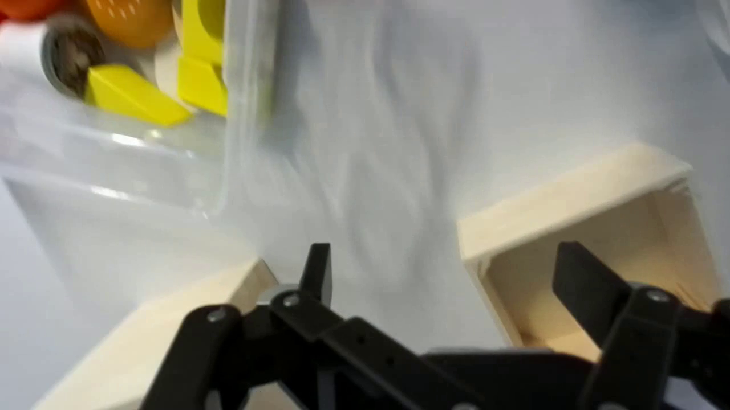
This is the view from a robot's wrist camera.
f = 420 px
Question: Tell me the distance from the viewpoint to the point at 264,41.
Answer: Maybe 26.6 cm.

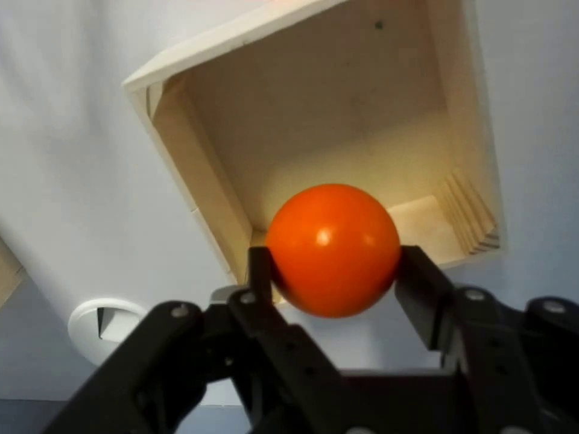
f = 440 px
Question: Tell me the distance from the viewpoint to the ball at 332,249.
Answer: Maybe 15.2 cm.

